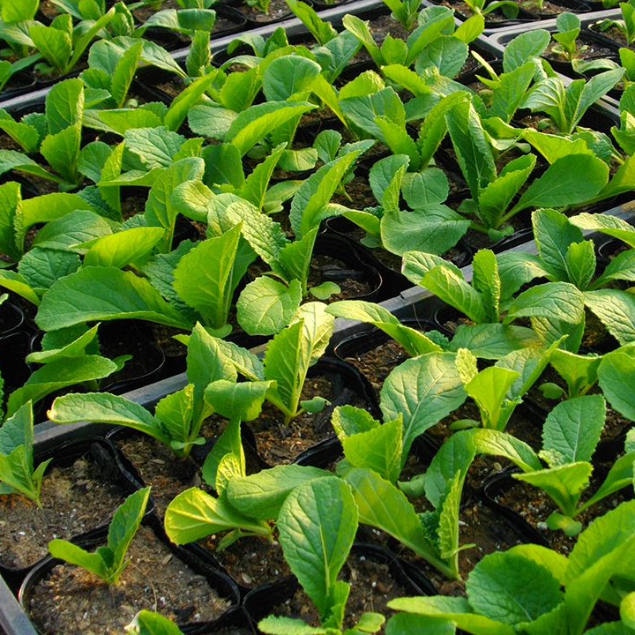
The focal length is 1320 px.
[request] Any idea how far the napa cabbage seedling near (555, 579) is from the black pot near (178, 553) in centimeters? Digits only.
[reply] 16.1
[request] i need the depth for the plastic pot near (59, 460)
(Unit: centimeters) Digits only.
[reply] 59.8
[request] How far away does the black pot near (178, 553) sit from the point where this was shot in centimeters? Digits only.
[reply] 55.4
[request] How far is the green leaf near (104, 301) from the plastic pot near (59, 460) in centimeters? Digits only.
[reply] 7.9
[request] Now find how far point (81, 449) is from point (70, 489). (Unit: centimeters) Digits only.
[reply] 2.3
